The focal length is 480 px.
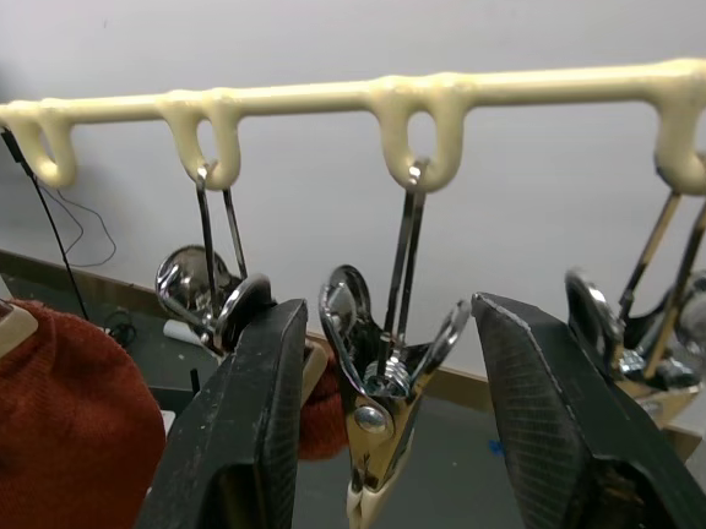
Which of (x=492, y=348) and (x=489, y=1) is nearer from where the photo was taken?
(x=492, y=348)

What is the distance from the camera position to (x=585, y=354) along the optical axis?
0.075 m

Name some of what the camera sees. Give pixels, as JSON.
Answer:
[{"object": "empty silver clip", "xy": [376, 401]}]

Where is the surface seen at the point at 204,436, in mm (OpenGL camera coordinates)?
(-20, -23, -63)

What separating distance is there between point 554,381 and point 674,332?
1.36 inches

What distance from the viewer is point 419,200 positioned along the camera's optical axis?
0.357ft

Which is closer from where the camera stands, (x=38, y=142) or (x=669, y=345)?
(x=669, y=345)

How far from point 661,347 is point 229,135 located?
100 mm

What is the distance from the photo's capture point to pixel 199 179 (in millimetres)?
119

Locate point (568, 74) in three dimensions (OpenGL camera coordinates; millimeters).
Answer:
(42, 37, -91)

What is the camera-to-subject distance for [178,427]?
6.4 centimetres

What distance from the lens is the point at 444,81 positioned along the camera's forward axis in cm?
9.2

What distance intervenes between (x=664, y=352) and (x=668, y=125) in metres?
0.041

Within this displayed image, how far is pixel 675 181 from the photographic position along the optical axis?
0.097 m

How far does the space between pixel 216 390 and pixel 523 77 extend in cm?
7.8

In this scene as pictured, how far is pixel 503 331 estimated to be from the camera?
8.9 cm

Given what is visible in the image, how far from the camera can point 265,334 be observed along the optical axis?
0.080 metres

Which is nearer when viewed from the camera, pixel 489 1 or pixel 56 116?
pixel 56 116
